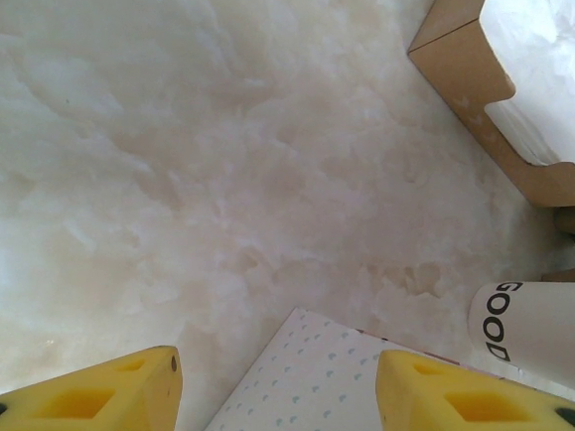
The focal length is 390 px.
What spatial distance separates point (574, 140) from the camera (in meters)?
0.330

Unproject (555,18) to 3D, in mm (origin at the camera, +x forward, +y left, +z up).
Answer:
(329, -221, 162)

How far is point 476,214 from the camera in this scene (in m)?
0.337

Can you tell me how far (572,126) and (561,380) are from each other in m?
0.204

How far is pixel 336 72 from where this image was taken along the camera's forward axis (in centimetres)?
26.9

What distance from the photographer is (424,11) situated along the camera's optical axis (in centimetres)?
31.4

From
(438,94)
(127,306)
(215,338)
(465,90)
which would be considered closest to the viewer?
(127,306)

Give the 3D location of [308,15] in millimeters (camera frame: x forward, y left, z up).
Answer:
(259, -14, 132)

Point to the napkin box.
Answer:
(521, 82)

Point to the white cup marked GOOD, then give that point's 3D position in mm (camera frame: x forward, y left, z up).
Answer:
[546, 331], at (269, -178, -80)

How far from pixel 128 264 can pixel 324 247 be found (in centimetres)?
12.2

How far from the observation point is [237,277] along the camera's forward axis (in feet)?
0.745

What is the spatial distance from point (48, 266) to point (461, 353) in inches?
12.06

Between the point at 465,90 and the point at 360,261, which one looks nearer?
the point at 360,261

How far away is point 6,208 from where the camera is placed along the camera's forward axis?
0.173 meters

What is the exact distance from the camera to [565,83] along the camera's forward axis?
32.9 cm

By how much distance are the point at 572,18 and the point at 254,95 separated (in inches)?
11.83

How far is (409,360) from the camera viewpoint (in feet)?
0.271

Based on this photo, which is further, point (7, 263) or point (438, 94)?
point (438, 94)
